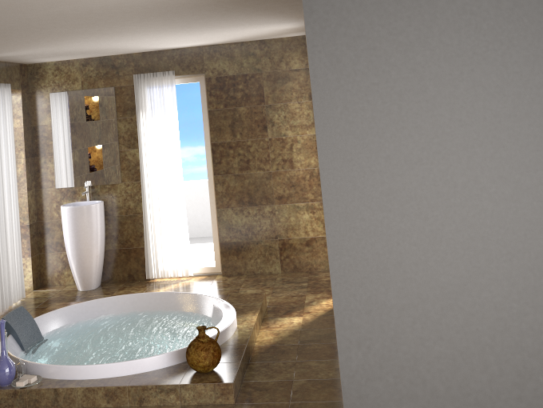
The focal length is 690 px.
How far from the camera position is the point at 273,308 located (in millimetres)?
6479

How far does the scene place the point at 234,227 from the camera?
7701 mm

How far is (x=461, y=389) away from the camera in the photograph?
12.4ft

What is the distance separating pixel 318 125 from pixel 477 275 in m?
1.07

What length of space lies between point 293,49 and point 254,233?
79.5 inches

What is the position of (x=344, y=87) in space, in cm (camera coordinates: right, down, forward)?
(39, -60, 362)

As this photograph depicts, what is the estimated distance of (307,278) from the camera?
7.44m

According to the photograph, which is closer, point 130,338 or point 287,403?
point 287,403

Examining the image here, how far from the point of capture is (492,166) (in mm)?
3613

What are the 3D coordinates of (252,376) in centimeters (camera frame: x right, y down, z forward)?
(-13, 111, 497)

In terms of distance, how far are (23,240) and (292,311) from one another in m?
3.26

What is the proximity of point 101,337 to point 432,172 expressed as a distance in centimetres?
326

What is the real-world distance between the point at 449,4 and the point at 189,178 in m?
20.0

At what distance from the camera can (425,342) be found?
377cm

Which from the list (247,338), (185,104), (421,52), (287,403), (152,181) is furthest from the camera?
(185,104)

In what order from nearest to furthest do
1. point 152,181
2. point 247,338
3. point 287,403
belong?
1. point 287,403
2. point 247,338
3. point 152,181

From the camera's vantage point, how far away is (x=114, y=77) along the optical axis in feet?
24.9

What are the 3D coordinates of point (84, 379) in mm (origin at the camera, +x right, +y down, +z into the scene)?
(-1219, 1108, 4775)

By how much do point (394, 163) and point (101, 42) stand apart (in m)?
3.57

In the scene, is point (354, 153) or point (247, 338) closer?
point (354, 153)

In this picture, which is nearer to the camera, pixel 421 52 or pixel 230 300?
pixel 421 52

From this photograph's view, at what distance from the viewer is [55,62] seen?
25.0 feet

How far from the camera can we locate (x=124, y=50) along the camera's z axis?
7177 millimetres
